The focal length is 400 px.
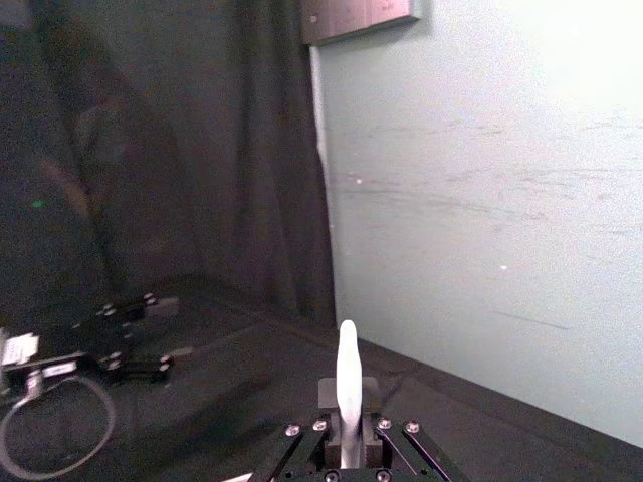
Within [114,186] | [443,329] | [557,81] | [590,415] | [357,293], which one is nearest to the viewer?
[557,81]

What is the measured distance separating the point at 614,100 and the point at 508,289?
0.336m

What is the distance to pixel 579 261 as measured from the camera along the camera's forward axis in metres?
0.624

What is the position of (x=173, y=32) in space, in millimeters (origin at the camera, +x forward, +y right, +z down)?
(747, -281, -399)

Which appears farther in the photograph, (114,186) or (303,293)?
(303,293)

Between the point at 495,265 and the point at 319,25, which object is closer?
the point at 495,265

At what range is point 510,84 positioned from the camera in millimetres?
627

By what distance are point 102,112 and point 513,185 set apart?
73.9cm

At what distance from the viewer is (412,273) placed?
0.844 m

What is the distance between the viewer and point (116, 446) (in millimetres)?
403

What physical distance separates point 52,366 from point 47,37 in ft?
1.890

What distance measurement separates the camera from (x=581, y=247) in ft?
2.025

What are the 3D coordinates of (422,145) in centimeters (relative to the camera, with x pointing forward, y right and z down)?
(75.5, 19.4, -18.5)

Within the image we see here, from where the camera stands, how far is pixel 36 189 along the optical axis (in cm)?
68.3

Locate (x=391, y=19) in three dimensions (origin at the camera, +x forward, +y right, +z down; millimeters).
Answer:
(695, 124, -393)

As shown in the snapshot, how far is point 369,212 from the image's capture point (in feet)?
2.894

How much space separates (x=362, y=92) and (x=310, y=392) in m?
0.607

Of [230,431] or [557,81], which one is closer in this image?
[230,431]

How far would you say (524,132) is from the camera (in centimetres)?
63.1

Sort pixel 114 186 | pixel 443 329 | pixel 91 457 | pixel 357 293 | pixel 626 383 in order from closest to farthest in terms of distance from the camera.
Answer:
pixel 91 457
pixel 626 383
pixel 114 186
pixel 443 329
pixel 357 293

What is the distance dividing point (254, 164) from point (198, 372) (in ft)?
1.638

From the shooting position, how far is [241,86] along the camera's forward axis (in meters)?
0.830

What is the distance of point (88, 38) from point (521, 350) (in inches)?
37.38
